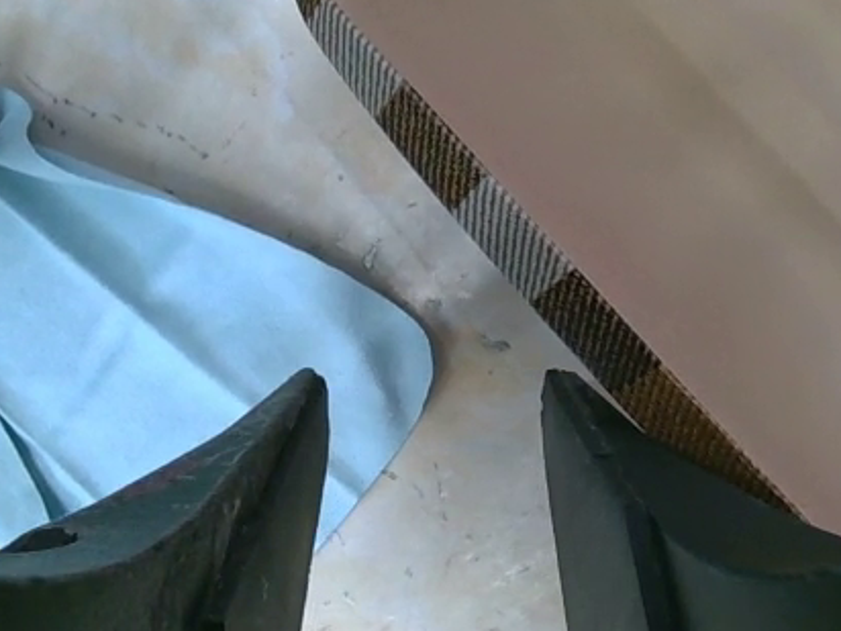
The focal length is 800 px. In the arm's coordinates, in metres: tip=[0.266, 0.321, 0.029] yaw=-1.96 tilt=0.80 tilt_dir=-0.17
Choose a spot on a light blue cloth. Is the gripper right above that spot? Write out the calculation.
Light blue cloth: at (62, 323)
Where the gripper would land: (458, 367)
Gap right in the image ≈ -0.096 m
Gap up in the image ≈ 0.006 m
Image right, in the arm's axes = (cos(yaw), sin(yaw)) = (cos(-1.96), sin(-1.96)) = (-0.379, -0.925)
Image up, in the arm's axes = (-sin(yaw), cos(yaw)) = (0.925, -0.379)
Move = gap right × image right + gap up × image up = -0.096 × (-0.379, -0.925) + 0.006 × (0.925, -0.379) = (0.042, 0.087) m
Goal = tip + move = (0.266, 0.321) + (0.042, 0.087) = (0.308, 0.408) m
Length of the move = √(0.042² + 0.087²) = 0.097 m
Lined up (within 0.02 m)? 0.097 ≥ 0.02, so no
